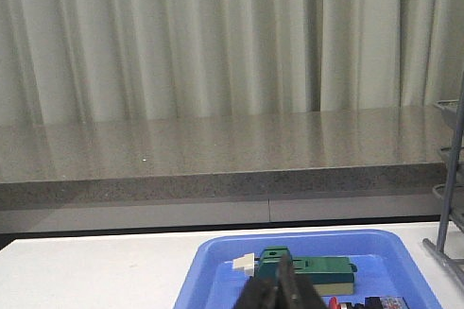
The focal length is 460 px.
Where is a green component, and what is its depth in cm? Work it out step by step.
Location: (330, 273)
Edges: (258, 263), (354, 279)
Span in pixels = sqrt((354 - 258)**2 + (279 - 263)**2) = 97 px
Real span ~ 10.9 cm
Distance = focal length * real span / span in pixels = 460 * 10.9 / 97 = 51.7 cm
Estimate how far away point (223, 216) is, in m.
0.742
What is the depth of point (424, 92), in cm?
121.8
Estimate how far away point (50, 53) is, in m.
1.233
